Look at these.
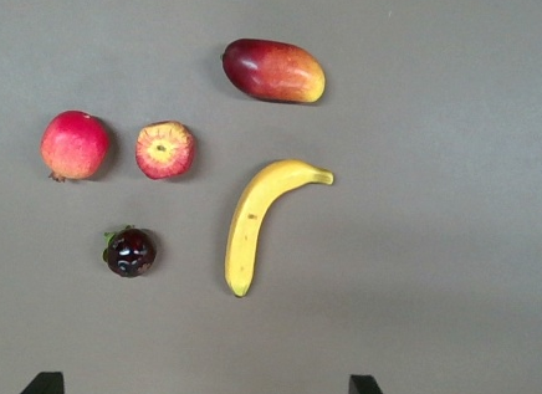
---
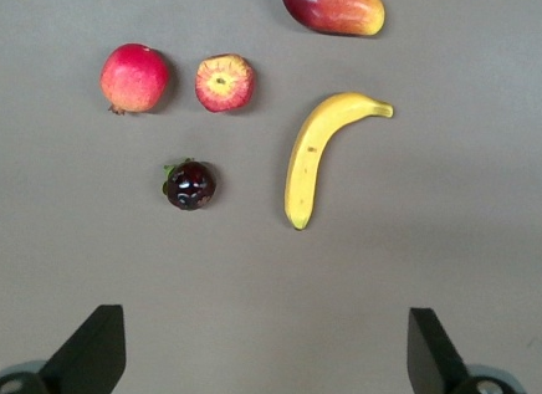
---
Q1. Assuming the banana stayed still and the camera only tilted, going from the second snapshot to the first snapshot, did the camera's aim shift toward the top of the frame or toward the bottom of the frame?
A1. Toward the top of the frame

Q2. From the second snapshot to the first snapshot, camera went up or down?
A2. Up

